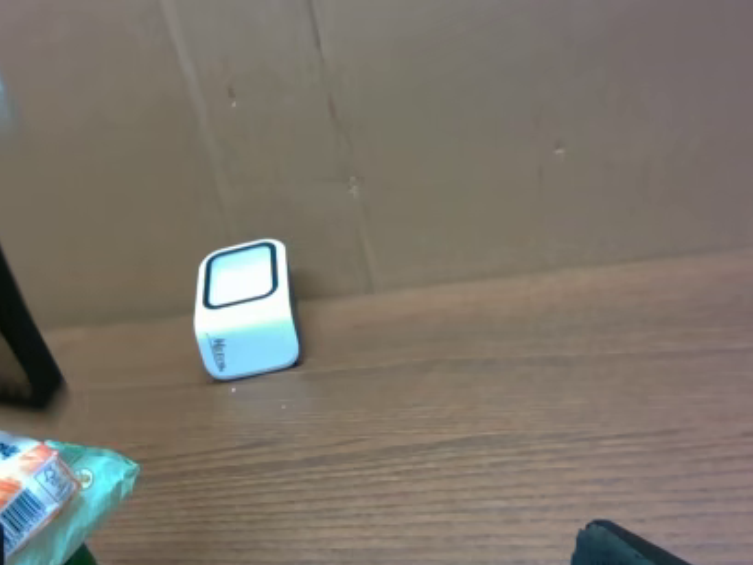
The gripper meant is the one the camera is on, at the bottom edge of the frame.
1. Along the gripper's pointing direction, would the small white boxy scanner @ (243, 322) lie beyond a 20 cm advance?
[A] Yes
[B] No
[A]
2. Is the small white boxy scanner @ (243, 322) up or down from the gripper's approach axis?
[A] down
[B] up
[A]
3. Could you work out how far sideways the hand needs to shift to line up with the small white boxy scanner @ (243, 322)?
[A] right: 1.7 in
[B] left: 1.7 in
[B]
